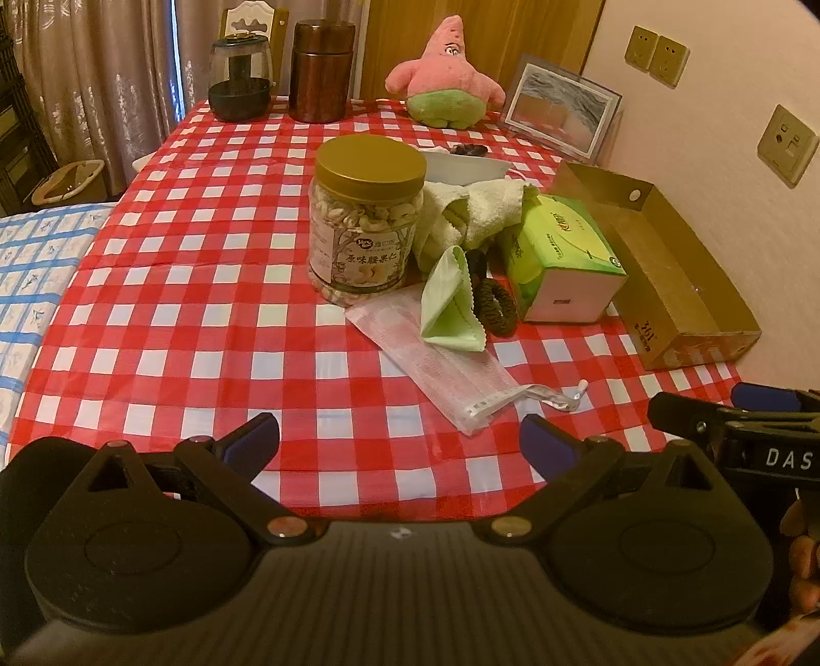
If the green tissue pack and the gold-lidded nut jar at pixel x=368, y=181 are sorted by x with reverse=True, which ends up last, the gold-lidded nut jar or the green tissue pack? -> the gold-lidded nut jar
In an upside-down mirrored copy of this picture, flipped only top to bottom, which half holds the green tissue pack: left or right? -> right
